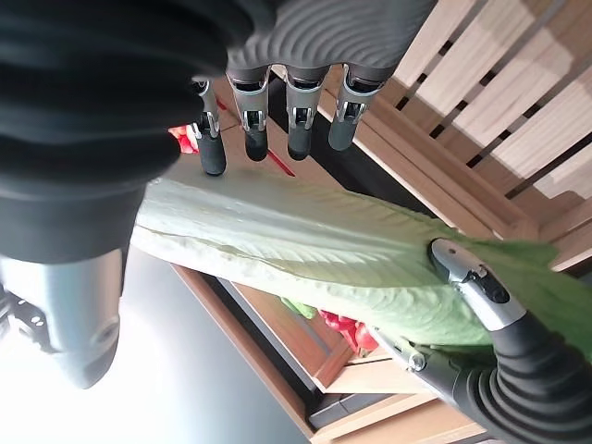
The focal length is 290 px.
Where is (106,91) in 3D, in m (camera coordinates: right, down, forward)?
(-0.028, -0.023, 0.047)

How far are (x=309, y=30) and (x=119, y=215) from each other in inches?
2.32

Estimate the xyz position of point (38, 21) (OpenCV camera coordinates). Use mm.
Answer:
(-31, -27, 37)

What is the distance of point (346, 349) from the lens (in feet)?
2.30

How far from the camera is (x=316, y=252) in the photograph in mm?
178

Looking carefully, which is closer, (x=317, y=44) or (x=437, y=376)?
(x=317, y=44)

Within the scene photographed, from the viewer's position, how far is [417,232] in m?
0.19

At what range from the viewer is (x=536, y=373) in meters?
0.15

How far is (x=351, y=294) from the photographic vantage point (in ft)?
0.58

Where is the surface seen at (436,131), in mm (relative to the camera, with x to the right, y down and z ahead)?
(250, -169, 476)

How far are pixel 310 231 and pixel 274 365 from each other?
0.59 metres

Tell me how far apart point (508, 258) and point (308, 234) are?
15.3 centimetres

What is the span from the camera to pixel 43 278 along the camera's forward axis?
6.0 centimetres

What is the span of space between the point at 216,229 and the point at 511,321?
0.555 feet

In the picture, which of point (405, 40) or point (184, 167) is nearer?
point (405, 40)

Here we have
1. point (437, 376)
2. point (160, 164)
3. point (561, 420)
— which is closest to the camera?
point (160, 164)

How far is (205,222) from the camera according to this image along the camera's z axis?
178 mm

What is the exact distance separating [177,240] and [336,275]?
0.10 metres

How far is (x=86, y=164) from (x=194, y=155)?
15.2 cm

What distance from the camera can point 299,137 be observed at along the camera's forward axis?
161mm

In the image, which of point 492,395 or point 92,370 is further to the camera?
point 492,395

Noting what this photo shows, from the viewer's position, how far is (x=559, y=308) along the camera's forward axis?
0.642 ft

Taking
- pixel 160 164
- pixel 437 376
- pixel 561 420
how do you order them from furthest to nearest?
pixel 437 376, pixel 561 420, pixel 160 164
